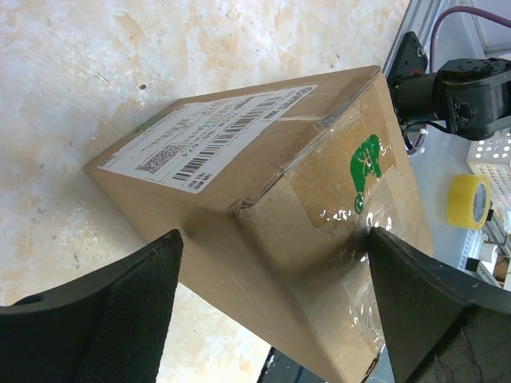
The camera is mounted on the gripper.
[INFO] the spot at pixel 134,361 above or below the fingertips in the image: below
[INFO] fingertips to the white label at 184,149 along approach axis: 41mm
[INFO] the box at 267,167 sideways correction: left by 3mm
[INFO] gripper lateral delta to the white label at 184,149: left by 44mm
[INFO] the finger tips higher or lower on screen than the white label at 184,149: lower
